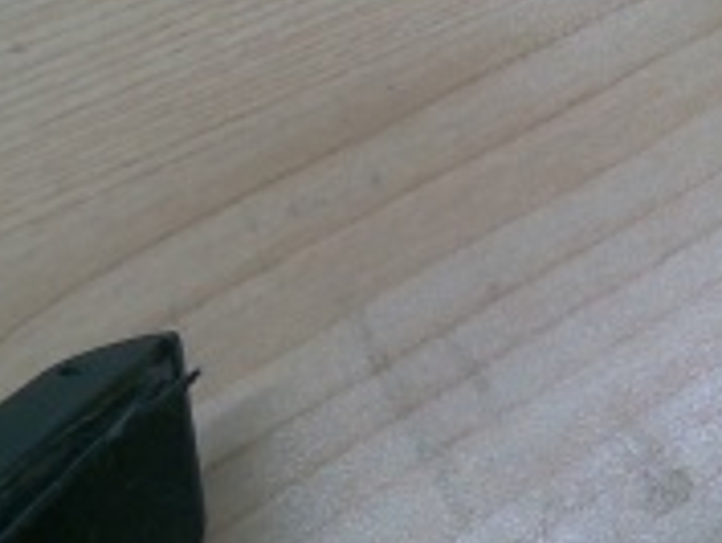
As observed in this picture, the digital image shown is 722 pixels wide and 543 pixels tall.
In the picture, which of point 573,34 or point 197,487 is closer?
point 197,487

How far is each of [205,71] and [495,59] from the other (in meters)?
0.042

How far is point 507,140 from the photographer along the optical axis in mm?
121

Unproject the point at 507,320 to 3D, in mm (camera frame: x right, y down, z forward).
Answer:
(18, 6, 108)

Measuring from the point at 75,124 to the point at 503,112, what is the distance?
0.060 meters

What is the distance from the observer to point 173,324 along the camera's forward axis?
117 millimetres

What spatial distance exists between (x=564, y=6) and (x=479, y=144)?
0.028 m

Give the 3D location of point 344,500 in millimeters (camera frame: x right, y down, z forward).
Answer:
(-2, 26, 101)

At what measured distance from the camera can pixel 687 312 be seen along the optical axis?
0.104 metres

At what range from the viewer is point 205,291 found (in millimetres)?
118

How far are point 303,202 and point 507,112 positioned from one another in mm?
31

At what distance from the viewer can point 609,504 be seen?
0.095 meters

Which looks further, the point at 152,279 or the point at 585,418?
the point at 152,279

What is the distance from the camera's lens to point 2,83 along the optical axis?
142 mm

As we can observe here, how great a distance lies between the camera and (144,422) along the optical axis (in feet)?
0.264

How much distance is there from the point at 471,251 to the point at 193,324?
0.036 metres

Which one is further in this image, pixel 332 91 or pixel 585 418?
pixel 332 91

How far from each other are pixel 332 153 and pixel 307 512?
0.162 feet

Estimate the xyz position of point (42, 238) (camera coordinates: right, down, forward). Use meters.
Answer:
(-0.041, -0.004, 0.127)

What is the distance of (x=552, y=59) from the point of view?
0.126 meters

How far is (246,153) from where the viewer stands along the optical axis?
128 millimetres
